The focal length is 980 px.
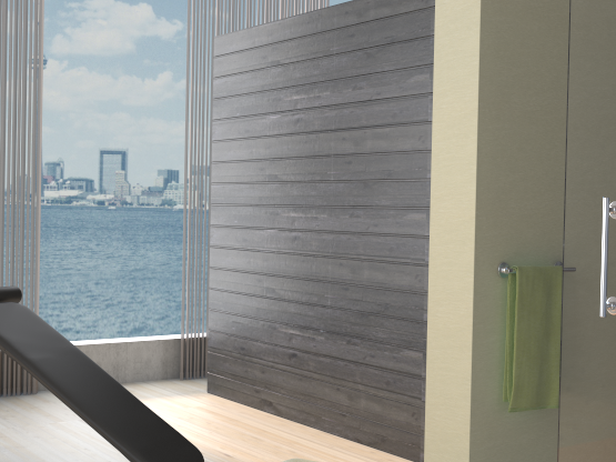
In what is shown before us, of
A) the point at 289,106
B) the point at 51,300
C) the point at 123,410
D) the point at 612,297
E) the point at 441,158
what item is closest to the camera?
the point at 612,297

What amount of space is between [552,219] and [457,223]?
13.2 inches

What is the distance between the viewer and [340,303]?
4863mm

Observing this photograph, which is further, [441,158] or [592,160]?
[441,158]

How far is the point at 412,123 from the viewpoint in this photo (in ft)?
14.5

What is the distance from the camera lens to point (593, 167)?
249cm

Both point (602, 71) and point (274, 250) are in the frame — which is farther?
point (274, 250)

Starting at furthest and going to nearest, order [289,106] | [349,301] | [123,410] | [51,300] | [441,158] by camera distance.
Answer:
[51,300] > [289,106] > [349,301] > [123,410] > [441,158]

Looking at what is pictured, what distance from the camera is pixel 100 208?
114 feet

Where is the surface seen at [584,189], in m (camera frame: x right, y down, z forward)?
(0.72, -0.11, 2.51)

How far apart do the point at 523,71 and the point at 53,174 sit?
109 feet

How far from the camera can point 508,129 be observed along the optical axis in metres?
2.88

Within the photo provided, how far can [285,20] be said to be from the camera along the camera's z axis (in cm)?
529

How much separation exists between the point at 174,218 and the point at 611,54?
33.0 m

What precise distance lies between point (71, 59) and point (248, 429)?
31406mm

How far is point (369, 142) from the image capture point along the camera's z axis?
4.68 metres

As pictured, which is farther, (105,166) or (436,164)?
(105,166)

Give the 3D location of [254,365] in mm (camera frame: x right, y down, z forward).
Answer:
(-295, 755, 5539)

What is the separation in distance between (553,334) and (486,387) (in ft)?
0.87

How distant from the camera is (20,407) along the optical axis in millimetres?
5515

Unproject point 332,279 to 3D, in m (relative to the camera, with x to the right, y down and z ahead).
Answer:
(0.12, 0.24, 4.92)

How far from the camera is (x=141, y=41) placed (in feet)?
114

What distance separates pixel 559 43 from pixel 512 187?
0.49m
